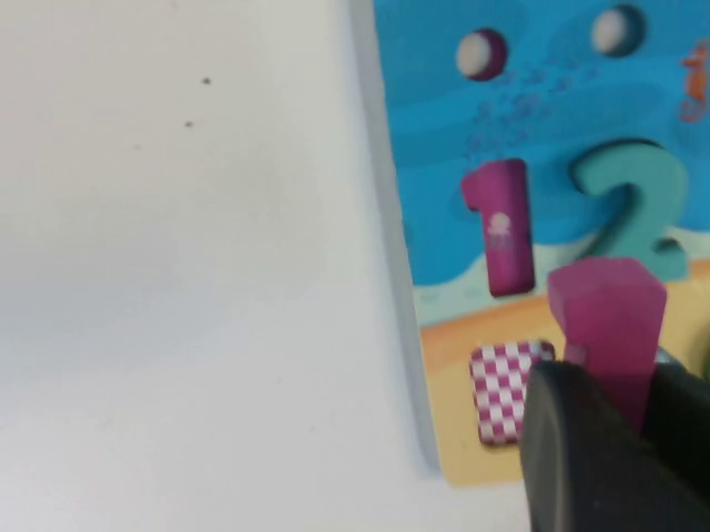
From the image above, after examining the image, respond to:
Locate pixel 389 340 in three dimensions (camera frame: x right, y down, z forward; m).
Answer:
(0.010, 0.022, 0.213)

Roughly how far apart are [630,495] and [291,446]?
0.17 m

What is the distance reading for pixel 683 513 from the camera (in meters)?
0.07

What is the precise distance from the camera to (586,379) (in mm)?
105

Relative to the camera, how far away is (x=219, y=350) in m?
0.22

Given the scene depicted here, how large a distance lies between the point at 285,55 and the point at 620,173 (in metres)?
0.09

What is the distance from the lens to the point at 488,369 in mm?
203

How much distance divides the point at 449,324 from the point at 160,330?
0.299 ft

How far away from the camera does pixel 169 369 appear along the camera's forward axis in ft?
0.72

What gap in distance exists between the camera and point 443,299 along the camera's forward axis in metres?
0.20

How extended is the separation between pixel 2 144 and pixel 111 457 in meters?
0.11

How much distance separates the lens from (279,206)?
19.8 centimetres

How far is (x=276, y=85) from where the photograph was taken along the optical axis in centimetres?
18.6

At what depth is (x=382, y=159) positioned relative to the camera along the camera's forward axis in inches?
7.60

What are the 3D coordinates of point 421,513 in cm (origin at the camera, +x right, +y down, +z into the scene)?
(2.2, 8.3, 23.4)

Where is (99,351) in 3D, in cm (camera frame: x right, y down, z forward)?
(-8.3, 2.5, 21.7)

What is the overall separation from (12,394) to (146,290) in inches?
2.36
